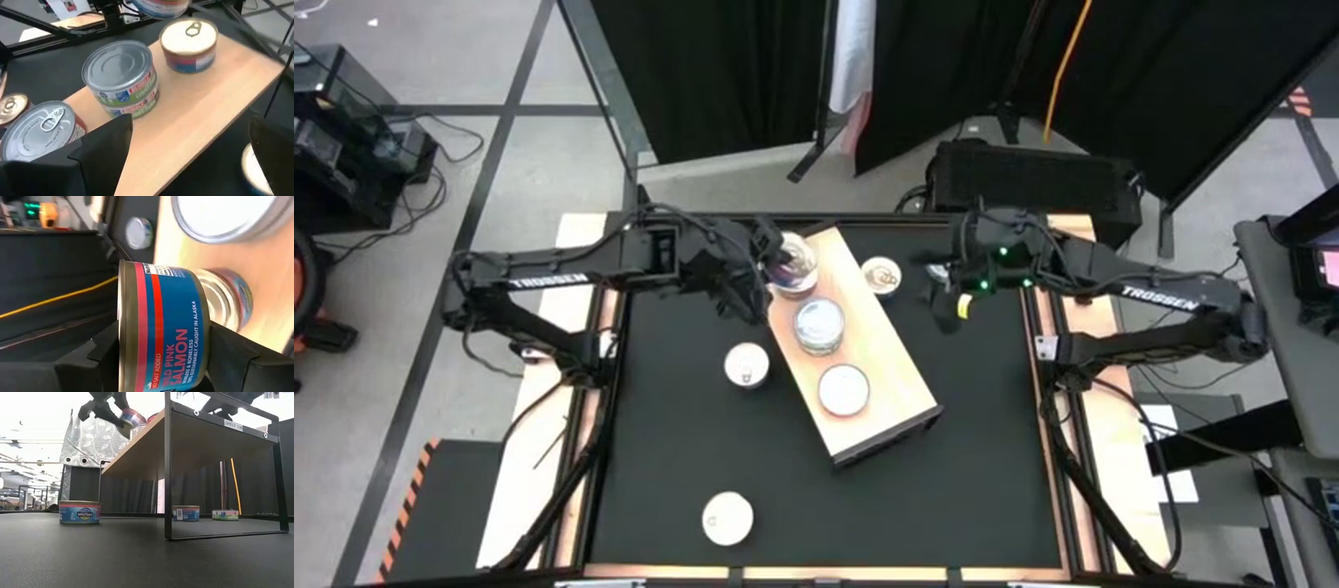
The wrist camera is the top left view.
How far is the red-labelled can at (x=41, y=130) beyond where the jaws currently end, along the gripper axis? approx. 9.8 cm
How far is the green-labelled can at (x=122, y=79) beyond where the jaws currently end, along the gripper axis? approx. 10.7 cm
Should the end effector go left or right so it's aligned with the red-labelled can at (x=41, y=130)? left
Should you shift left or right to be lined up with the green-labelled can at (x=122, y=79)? left
